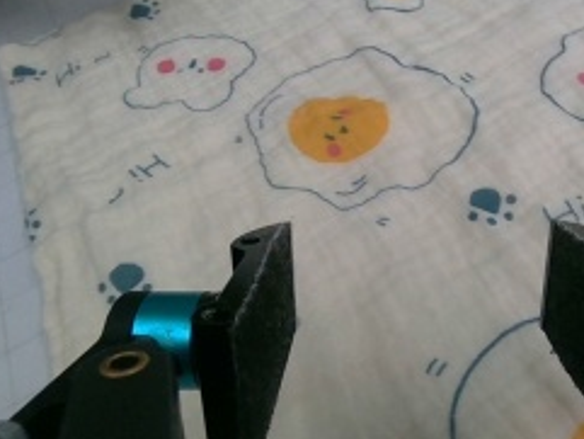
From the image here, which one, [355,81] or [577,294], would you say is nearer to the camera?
[577,294]

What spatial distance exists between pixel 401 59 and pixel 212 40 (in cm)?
9.1

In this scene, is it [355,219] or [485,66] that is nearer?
[355,219]

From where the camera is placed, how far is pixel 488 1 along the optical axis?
21.5 cm

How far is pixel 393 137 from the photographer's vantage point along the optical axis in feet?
0.607

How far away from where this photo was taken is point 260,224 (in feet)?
0.587

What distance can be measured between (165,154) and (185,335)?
146mm

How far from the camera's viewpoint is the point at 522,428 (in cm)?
11.9

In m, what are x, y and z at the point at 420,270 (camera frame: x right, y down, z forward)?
(0.038, 0.015, 0.152)

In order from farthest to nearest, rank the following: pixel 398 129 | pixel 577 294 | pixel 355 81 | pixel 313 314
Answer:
pixel 355 81, pixel 398 129, pixel 313 314, pixel 577 294

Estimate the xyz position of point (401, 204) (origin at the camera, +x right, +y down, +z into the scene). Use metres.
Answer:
(0.035, -0.005, 0.167)

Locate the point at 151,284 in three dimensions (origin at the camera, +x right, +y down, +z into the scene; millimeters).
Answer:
(-45, 21, 177)

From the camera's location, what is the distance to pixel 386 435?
12.8 centimetres

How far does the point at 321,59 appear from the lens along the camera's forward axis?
22.1 cm

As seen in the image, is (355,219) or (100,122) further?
(100,122)

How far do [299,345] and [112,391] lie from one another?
0.090 m

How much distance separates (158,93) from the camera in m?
0.237

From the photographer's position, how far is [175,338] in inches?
3.05

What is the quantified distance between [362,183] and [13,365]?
12.4cm

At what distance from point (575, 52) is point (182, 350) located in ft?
0.594

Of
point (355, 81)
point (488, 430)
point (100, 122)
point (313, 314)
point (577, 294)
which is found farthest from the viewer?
point (100, 122)

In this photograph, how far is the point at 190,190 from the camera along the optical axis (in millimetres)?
197

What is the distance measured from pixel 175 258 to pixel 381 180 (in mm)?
73
